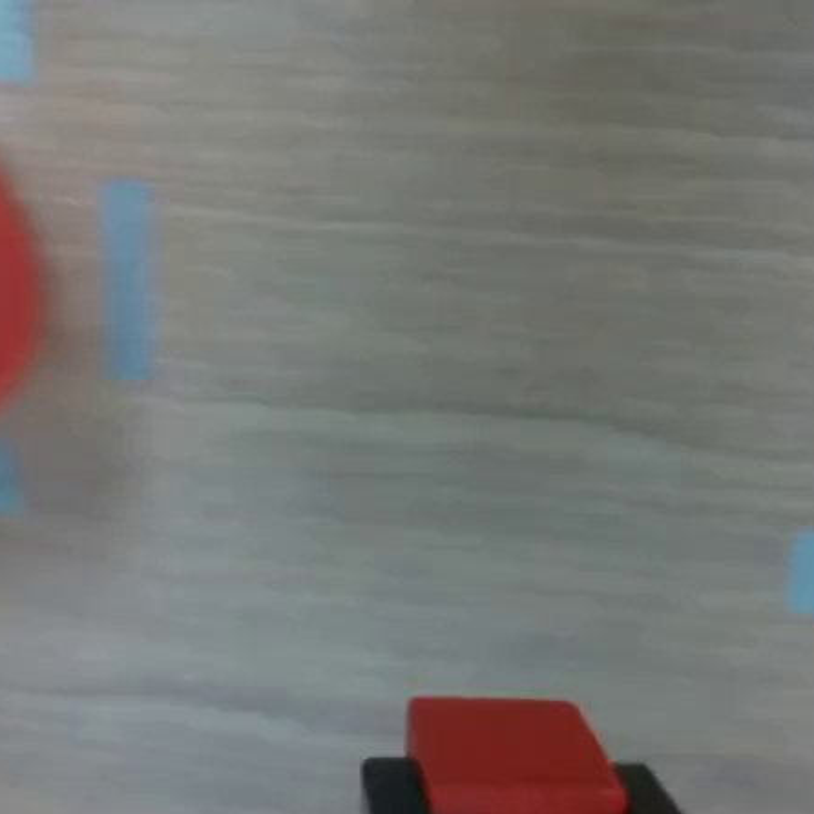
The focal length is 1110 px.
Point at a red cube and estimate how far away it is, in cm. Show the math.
Pixel: (528, 802)
Edge pixels: (426, 786), (619, 786)
Apparent span = 619 - 426 = 193 px
Actual span ≈ 2.4 cm
Depth = focal length × actual span / apparent span = 1110 × 2.4 / 193 = 13.8 cm
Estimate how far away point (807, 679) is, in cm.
24.4
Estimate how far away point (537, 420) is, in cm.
23.6
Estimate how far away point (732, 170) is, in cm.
21.3
